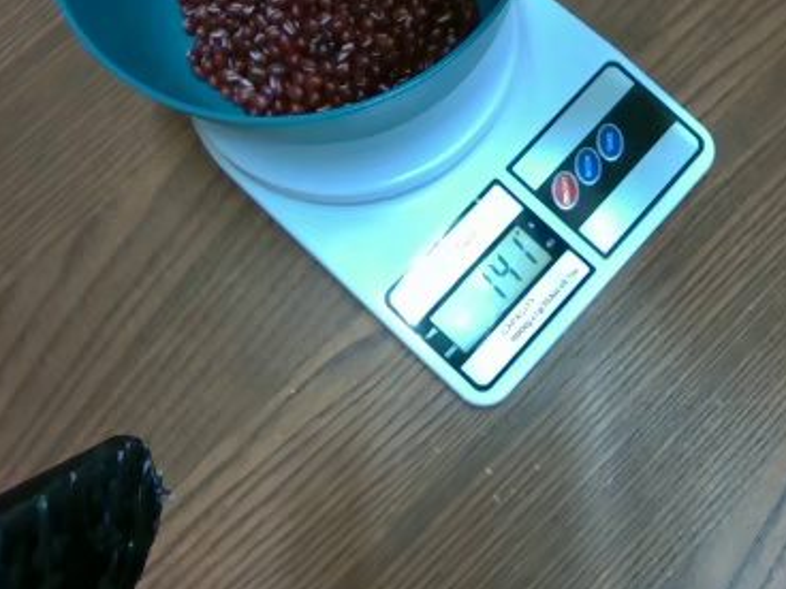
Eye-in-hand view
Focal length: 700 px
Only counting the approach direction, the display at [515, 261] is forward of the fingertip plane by 17.6 cm.
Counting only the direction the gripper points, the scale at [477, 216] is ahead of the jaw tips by 18.5 cm.
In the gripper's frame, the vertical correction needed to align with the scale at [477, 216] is 4.6 cm down.
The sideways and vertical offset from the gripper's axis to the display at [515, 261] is 0.8 cm to the right and 6.1 cm down.
